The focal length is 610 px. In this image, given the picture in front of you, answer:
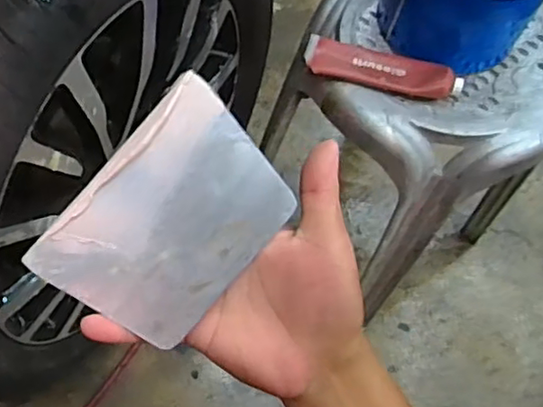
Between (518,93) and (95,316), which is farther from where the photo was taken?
(518,93)

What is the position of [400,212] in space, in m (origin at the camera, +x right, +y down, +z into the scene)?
(0.162, 0.015, 0.818)

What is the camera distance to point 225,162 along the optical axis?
0.354 meters

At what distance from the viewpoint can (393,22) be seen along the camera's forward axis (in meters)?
0.759

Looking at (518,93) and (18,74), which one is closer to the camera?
(18,74)

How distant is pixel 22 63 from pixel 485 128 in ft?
1.642

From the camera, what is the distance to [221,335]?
0.350 metres

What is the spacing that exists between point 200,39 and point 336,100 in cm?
17.8

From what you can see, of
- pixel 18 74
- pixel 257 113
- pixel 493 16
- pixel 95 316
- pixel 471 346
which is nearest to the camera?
pixel 95 316

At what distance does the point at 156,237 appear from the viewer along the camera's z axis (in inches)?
13.58

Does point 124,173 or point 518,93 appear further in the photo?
point 518,93

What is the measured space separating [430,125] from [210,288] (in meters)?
0.452

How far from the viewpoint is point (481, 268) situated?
116.3cm

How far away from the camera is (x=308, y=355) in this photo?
1.160 ft

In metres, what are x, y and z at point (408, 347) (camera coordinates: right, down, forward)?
(0.232, 0.251, 1.084)

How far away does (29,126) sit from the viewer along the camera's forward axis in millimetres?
526

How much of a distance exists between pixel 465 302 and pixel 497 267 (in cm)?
9.2

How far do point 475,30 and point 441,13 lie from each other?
0.139 ft

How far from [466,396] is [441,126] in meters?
0.554

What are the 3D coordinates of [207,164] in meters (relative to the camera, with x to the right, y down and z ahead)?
(-0.038, -0.022, 0.352)

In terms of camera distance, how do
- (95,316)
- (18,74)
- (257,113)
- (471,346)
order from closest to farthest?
(95,316)
(18,74)
(471,346)
(257,113)

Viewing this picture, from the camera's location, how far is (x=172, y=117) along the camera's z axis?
348 millimetres

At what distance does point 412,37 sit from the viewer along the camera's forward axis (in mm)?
786
